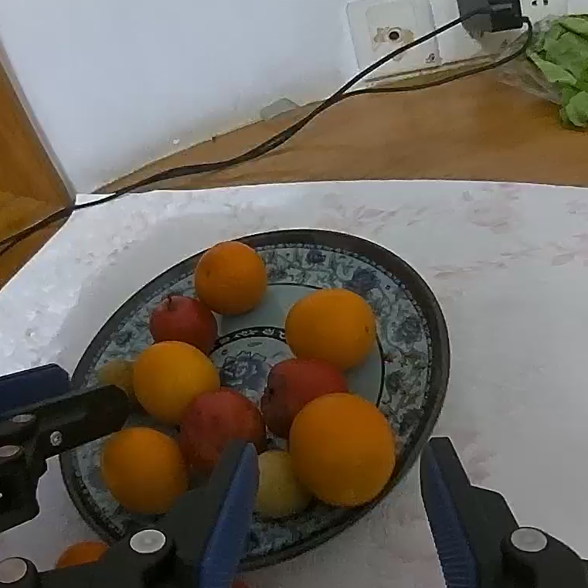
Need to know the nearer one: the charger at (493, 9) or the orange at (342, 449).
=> orange
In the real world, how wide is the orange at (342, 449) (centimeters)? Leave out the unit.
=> 3.2
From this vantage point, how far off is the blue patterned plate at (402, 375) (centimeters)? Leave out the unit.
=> 18.2
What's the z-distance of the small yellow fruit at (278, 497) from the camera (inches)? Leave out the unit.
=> 5.6
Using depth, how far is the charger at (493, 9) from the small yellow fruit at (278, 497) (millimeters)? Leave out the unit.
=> 436
